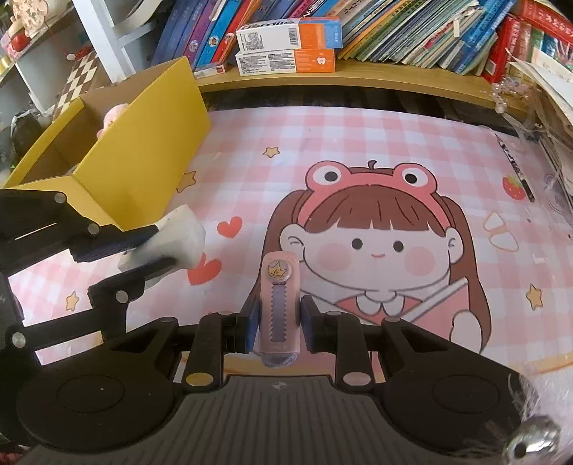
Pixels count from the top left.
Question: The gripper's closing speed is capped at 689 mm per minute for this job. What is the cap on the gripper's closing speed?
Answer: The closing speed is capped at 689 mm per minute.

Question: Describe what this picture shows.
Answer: A black gripper is holding a small pink item with a star on it above a pink checked mat with a cartoon girl on it, with a yellow box to the left and a shelf of books behind.

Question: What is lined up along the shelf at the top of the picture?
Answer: It is a row of books with colourful spines.

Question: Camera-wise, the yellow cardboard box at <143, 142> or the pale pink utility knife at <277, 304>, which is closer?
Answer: The pale pink utility knife is nearer the lens.

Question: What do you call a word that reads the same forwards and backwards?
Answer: A word that reads the same both ways is called a palindrome.

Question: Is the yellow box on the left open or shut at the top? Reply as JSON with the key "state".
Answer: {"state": "open"}

